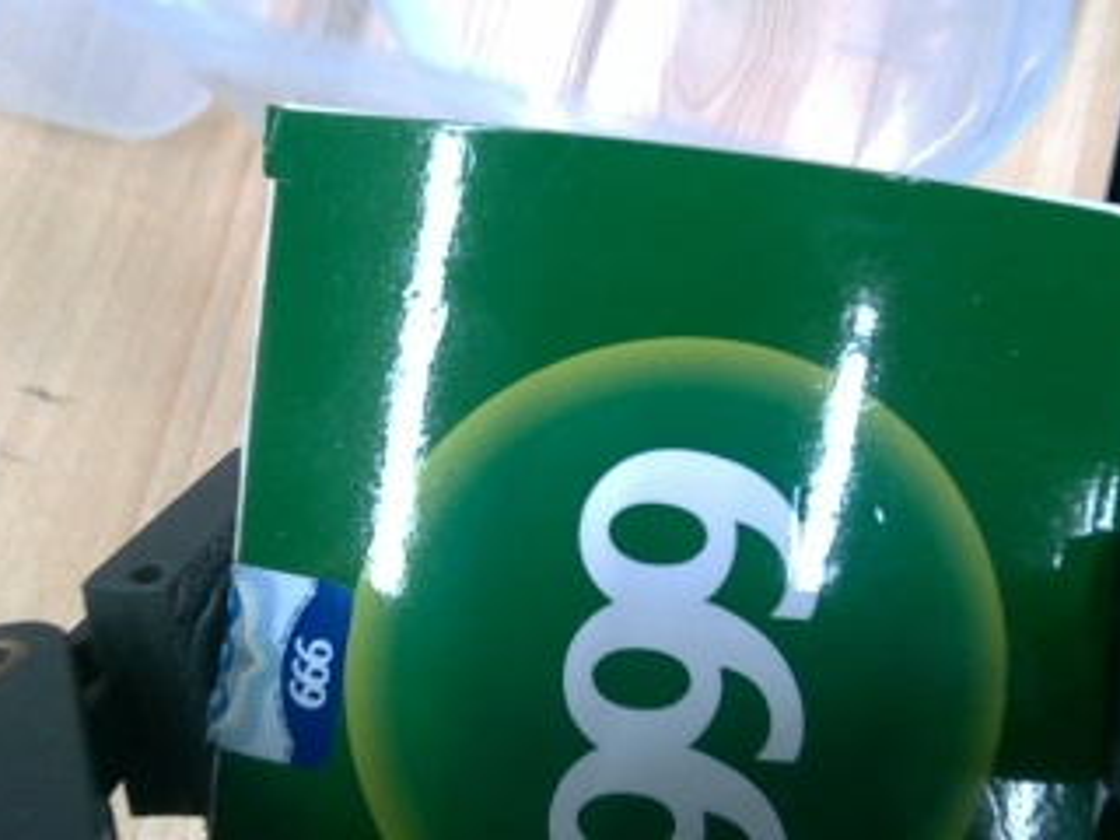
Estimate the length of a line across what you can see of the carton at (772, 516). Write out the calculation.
Actual size ≈ 8.0 cm
Edge pixels: (245, 471), (1116, 547)
Apparent size = √((1116 − 245)² + (547 − 471)²) = 874 px
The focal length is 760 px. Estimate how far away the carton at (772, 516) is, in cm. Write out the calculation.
Distance from the camera = focal length × actual size / apparent size = 760 × 8.0 / 874 = 7.0 cm
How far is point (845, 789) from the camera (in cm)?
6.8
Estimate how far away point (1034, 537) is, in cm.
6.9
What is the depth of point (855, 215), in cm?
6.7
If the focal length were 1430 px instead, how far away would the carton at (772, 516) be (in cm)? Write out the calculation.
Distance from the camera = focal length × actual size / apparent size = 1430 × 8.0 / 874 = 13.1 cm
